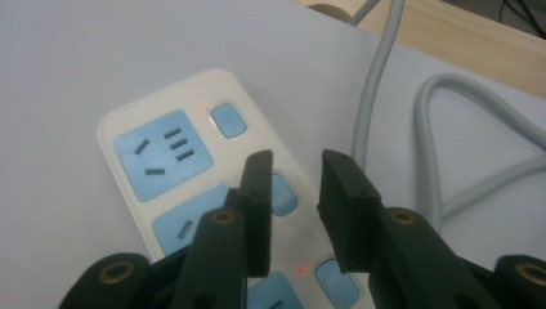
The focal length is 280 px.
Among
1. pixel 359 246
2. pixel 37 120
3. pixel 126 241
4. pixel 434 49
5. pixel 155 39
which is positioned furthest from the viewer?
pixel 434 49

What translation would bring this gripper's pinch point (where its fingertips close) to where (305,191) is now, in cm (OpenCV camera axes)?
(0.6, 0.9, 0.8)

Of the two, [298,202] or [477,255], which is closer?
[298,202]

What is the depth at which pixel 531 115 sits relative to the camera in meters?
0.18

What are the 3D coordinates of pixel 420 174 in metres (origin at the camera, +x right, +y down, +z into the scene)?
(0.085, 0.012, 0.161)

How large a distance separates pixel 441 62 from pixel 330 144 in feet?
0.36

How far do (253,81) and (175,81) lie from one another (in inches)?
1.88

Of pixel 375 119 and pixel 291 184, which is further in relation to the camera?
pixel 375 119

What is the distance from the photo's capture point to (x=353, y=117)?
6.81 inches

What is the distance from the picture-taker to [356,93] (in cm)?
18.1

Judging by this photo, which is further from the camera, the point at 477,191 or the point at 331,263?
the point at 477,191

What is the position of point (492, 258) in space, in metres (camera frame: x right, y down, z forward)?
(0.115, 0.054, 0.145)

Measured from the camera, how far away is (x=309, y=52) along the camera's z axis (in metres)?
0.19

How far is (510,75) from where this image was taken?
0.743ft

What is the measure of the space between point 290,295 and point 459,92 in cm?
17.3

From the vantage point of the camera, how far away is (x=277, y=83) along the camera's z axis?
17.9 centimetres

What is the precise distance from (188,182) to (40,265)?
8.2cm

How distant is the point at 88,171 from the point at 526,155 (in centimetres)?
25.4

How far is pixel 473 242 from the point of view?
147 mm

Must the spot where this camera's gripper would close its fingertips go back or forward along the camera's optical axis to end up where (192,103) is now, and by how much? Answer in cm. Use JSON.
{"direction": "forward", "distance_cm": 2.1}

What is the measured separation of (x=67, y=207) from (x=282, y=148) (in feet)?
0.36

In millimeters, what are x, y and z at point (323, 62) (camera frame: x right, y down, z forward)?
(35, -62, 188)

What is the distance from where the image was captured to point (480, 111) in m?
0.18

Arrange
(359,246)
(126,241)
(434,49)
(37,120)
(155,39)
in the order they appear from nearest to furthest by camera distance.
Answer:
(359,246), (126,241), (37,120), (155,39), (434,49)

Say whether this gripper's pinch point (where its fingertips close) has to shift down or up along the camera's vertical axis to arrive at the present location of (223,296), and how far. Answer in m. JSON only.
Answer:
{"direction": "down", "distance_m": 0.018}

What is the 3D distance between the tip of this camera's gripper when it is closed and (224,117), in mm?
44

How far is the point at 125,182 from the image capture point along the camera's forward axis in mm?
116
